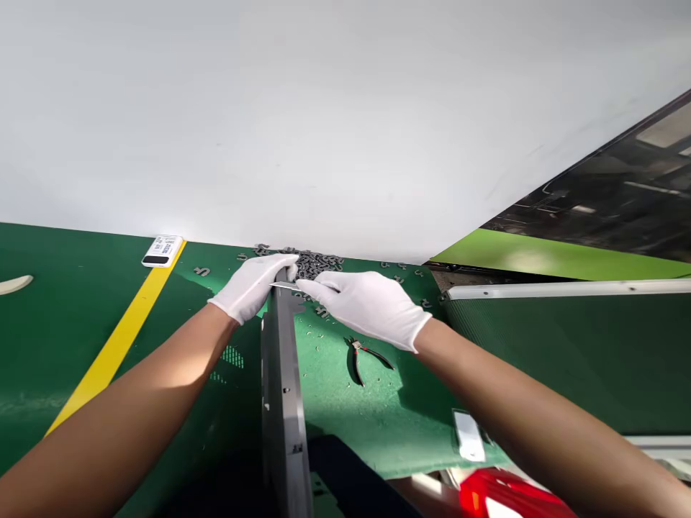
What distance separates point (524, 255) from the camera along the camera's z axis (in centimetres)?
158.4

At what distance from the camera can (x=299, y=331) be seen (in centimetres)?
61.7

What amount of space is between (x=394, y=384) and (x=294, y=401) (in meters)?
0.527

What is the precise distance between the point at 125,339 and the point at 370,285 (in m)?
0.599

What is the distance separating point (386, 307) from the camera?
9.23 inches

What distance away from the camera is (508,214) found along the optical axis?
146.0 cm

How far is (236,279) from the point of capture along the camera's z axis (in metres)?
0.278

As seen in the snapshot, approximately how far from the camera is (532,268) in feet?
5.619

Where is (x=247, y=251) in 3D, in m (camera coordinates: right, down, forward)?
(-0.332, -0.031, 0.734)

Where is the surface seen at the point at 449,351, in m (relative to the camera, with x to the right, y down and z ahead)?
(0.092, 0.112, 0.218)

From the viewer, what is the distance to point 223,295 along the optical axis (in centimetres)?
26.0

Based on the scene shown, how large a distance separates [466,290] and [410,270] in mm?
222

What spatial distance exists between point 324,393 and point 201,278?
511 mm

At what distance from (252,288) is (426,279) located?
80.3 centimetres

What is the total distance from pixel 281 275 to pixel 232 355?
40.6 cm

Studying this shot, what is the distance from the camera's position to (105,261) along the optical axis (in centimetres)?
56.7

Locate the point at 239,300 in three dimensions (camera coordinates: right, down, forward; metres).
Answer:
(-0.126, 0.066, 0.256)

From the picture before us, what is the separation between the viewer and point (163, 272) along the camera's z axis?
1.913 ft
